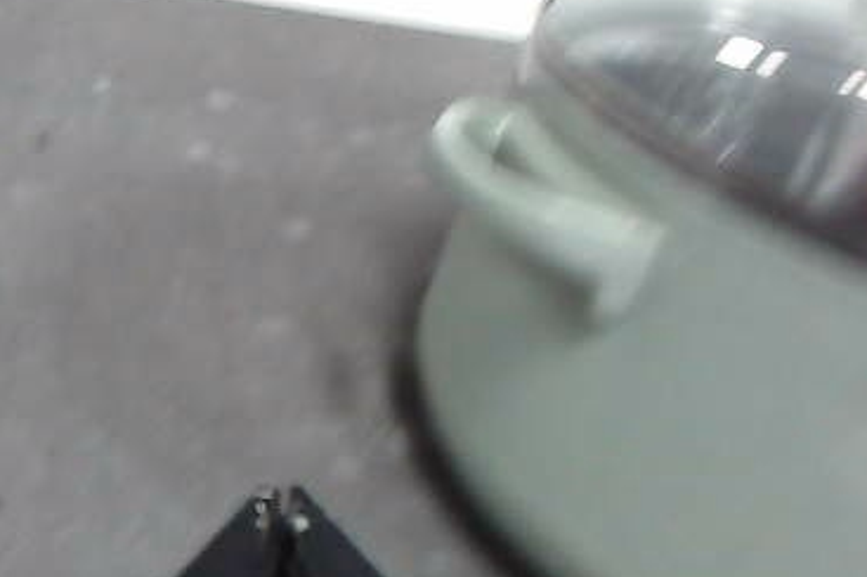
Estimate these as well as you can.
What forward distance along the gripper's axis separates the fingertips from the steamer located at (735, 424)? 10.8 centimeters.
distance left right from fingers to the steamer located at (735, 424)? 10.5 centimeters to the right.
